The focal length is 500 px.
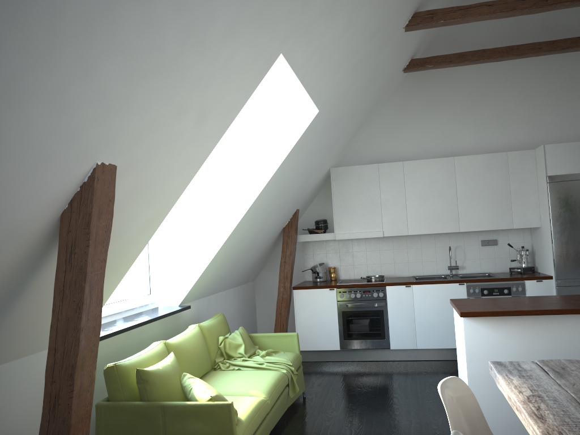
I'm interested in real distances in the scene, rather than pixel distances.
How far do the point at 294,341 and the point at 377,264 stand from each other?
2247 mm

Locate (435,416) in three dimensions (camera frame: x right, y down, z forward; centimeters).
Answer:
(118, 160, 405)

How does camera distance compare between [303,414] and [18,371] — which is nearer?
[18,371]

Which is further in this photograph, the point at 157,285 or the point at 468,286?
the point at 468,286

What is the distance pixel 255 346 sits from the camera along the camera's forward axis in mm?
4750

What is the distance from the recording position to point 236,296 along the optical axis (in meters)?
6.18

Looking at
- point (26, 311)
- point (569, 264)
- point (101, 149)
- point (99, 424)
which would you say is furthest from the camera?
point (569, 264)

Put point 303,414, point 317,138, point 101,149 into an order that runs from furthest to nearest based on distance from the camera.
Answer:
point 317,138 > point 303,414 > point 101,149

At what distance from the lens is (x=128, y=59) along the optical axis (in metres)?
1.87

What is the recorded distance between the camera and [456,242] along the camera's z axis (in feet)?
21.1

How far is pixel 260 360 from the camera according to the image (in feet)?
14.0

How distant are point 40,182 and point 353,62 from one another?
10.0 feet

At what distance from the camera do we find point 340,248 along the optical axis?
6.74 metres

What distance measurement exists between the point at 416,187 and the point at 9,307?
482 centimetres

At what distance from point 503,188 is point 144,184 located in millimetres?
4653

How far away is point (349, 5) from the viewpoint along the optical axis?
11.0ft

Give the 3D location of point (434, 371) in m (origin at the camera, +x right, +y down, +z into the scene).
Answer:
(1.53, 1.64, 5.34)

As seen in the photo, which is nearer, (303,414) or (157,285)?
(303,414)

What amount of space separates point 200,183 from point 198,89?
2.19m

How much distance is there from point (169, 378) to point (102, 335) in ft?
1.78

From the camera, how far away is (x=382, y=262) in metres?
6.62

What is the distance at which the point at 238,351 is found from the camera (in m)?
4.43

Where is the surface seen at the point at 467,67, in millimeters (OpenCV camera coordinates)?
(2281, -1930, 6473)
